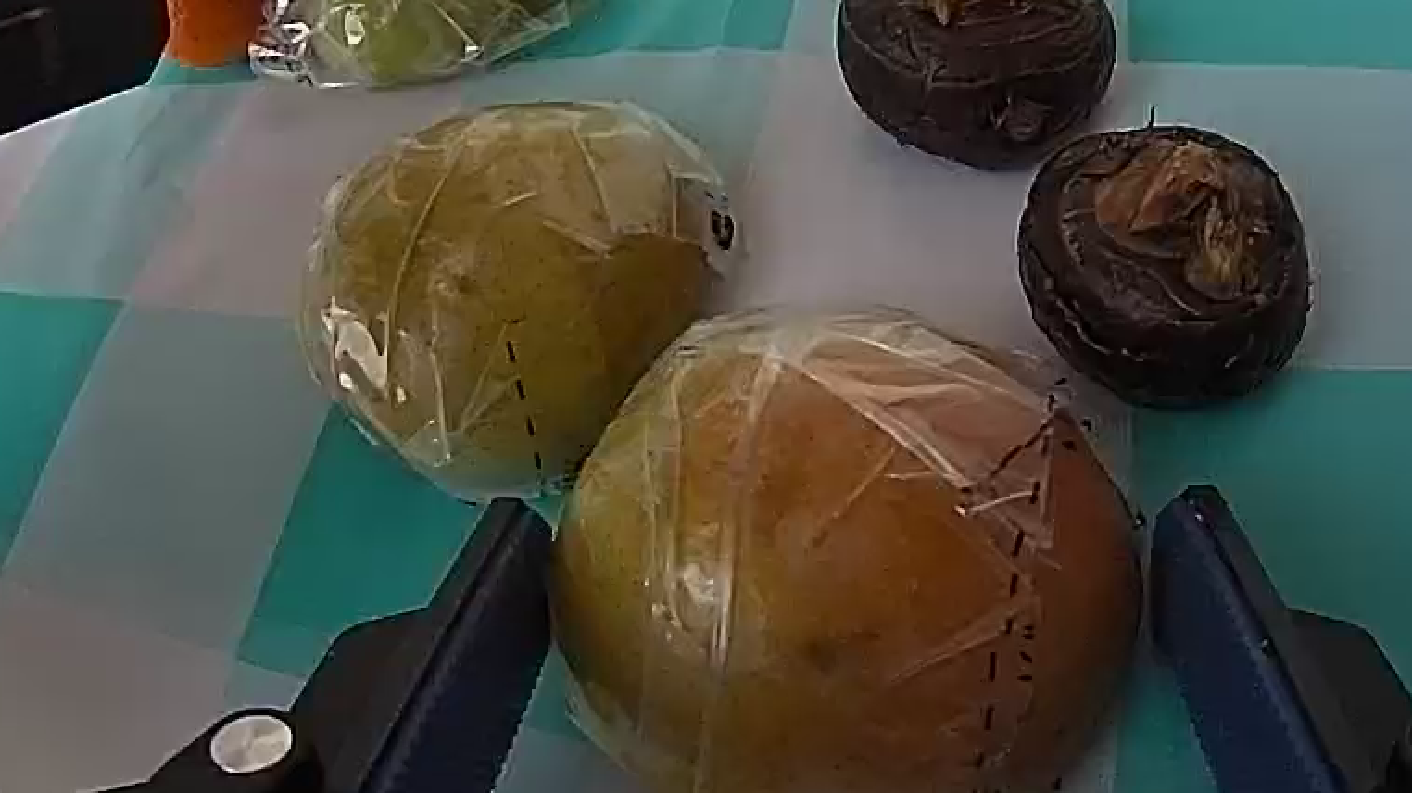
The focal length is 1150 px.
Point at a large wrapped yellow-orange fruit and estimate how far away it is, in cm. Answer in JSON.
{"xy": [840, 584], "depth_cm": 9.8}
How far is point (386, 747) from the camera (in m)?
0.073
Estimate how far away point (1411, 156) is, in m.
0.159
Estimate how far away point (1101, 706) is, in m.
0.109
